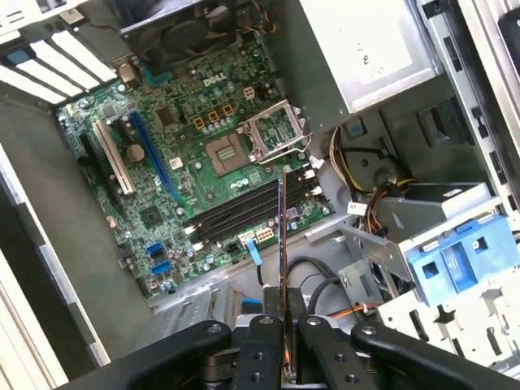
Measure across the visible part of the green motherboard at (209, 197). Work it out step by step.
Physical span ≈ 22.8 cm
Edge pixels: (159, 83), (237, 260)
Span in the image = √((237 − 159)² + (260 − 83)²) = 193 px
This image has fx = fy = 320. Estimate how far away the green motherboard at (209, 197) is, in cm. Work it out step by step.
Depth = focal length × physical span ÷ span in the image = 320 × 22.8 ÷ 193 = 37.8 cm
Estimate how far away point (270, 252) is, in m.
0.400
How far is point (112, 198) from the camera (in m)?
0.367
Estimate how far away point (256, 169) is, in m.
0.382
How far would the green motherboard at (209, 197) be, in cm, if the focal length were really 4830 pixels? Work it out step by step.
Depth = focal length × physical span ÷ span in the image = 4830 × 22.8 ÷ 193 = 570.6 cm
